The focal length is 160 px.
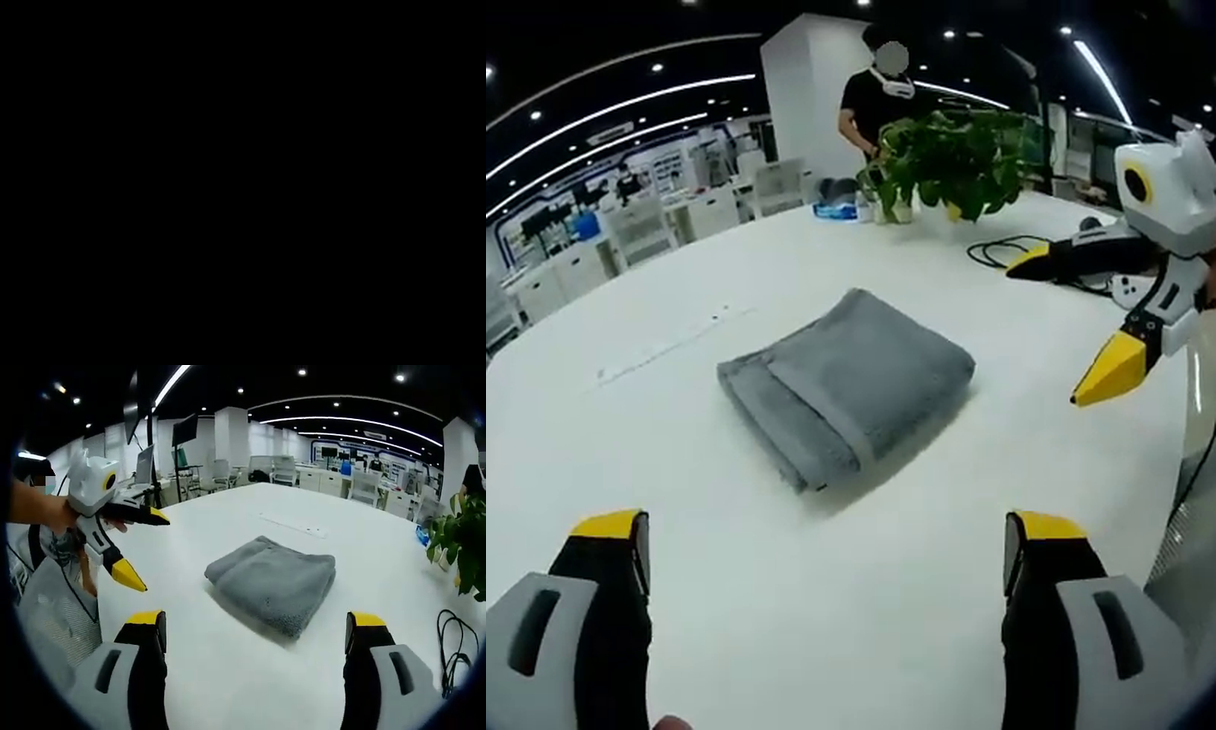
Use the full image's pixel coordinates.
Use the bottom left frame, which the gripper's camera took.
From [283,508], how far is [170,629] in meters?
0.598

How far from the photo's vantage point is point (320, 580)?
22.9cm

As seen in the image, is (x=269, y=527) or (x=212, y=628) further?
(x=269, y=527)

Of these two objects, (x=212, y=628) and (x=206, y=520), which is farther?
(x=206, y=520)

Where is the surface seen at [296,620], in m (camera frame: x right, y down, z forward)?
(0.058, 0.098, 0.180)

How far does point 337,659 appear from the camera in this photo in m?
0.149

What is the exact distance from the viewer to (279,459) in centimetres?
269.2

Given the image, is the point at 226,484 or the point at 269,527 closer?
the point at 269,527

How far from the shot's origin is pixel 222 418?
11.607ft

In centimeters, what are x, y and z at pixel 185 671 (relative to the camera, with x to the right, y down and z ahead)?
(-8.4, 16.5, 14.4)

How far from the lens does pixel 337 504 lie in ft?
2.410

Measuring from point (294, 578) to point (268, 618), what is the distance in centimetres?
7.9

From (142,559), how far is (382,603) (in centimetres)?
55.7

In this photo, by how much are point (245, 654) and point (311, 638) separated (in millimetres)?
93

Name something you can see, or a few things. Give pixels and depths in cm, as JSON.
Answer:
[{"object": "long white strip", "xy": [292, 525], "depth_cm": 50.6}]

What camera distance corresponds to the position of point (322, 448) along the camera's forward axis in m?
4.609

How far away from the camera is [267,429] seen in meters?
5.138

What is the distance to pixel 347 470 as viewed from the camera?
257.1cm
